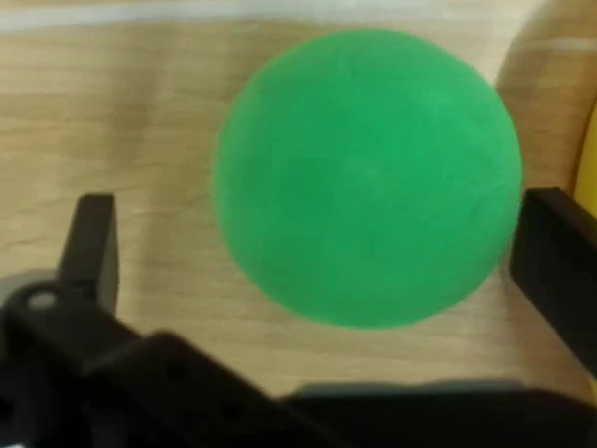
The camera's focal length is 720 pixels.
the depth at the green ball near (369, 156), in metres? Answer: 0.124 metres, roughly.
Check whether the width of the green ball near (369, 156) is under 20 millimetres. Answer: no
